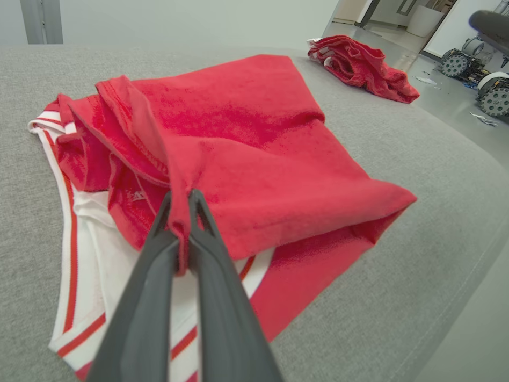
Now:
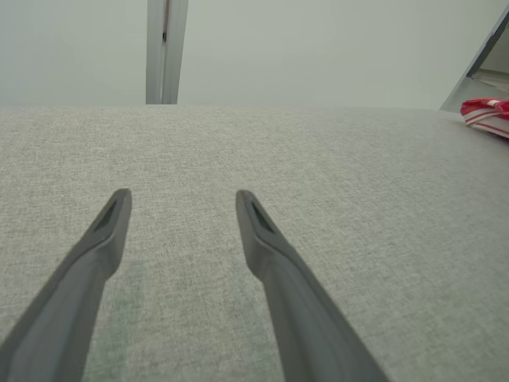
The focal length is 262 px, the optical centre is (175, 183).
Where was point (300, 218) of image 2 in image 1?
hidden
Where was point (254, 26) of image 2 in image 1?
out of view
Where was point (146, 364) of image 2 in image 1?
out of view
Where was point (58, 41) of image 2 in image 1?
out of view
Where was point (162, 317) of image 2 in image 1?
out of view
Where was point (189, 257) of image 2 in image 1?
out of view
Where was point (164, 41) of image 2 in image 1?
out of view
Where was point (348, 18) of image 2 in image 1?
out of view
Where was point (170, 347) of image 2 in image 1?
out of view
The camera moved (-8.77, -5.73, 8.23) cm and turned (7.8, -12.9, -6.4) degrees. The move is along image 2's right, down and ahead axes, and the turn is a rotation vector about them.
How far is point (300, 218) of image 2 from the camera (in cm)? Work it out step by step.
In image 1: hidden, so can't triangulate
Estimated depth ≈ 16.2 cm
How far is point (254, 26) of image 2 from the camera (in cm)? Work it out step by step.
In image 1: out of view, so can't triangulate
Estimated depth ≈ 56.4 cm
